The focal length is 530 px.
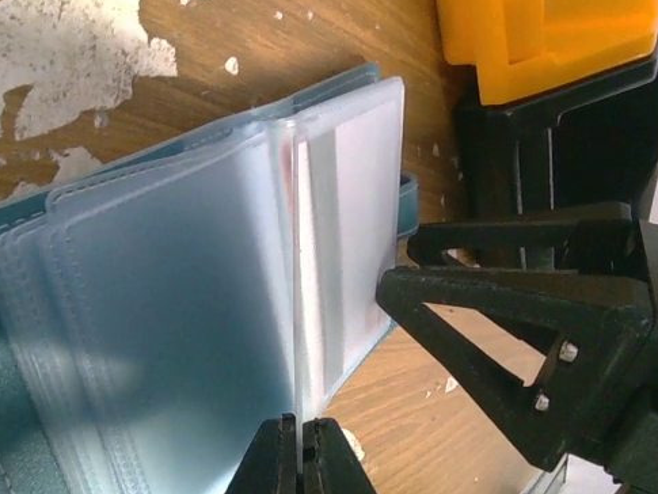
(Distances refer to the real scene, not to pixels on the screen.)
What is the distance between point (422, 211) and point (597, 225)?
0.238 feet

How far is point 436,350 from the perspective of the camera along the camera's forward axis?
0.605 feet

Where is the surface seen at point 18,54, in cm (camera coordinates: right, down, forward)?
(-5.5, -3.4, 9.1)

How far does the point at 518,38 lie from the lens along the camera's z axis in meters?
0.20

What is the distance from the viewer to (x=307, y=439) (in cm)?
8.4

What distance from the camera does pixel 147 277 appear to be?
0.297 ft

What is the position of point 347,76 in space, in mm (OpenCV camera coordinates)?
(6, -54, 172)

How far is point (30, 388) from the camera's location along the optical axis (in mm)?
76

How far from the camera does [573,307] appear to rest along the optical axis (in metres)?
0.15

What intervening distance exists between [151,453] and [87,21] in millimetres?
84

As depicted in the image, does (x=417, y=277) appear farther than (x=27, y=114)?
Yes

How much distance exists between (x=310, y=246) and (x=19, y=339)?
0.07 metres

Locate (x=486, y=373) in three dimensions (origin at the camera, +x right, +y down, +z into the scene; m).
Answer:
(0.052, 0.042, 0.179)

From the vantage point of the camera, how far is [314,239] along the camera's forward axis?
5.32 inches

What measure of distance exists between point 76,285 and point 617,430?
0.15 metres

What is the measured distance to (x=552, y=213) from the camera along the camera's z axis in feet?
0.67

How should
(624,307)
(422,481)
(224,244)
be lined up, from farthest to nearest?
(422,481) > (624,307) > (224,244)

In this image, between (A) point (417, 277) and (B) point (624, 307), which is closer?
(B) point (624, 307)

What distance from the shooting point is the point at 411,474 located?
26.3cm

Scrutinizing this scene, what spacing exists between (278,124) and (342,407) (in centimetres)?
12.3

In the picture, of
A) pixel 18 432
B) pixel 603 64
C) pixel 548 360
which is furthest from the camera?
pixel 603 64

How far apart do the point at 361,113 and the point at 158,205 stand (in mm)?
69

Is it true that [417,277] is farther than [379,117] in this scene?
Yes
